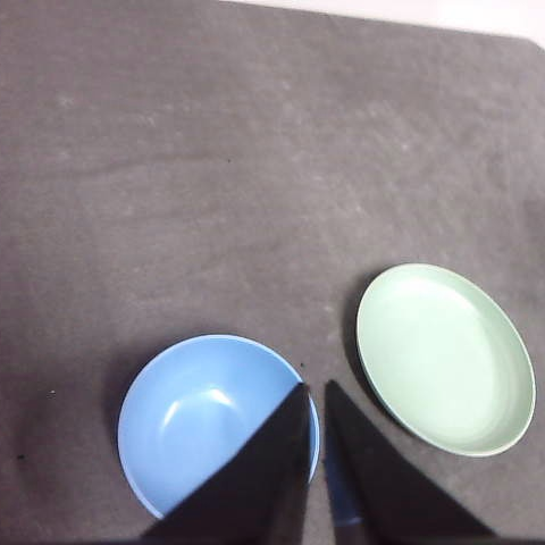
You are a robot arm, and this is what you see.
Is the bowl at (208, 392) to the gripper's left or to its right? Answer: Left, that's it.
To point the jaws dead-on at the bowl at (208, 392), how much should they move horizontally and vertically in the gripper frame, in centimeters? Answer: Go 8.7 cm to the left and 15.8 cm down.
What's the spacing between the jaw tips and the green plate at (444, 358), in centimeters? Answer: Estimated at 42.6 cm.
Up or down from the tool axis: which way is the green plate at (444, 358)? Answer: It's down in the gripper's frame.
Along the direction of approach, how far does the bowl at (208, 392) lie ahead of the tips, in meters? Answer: Approximately 0.241 m.
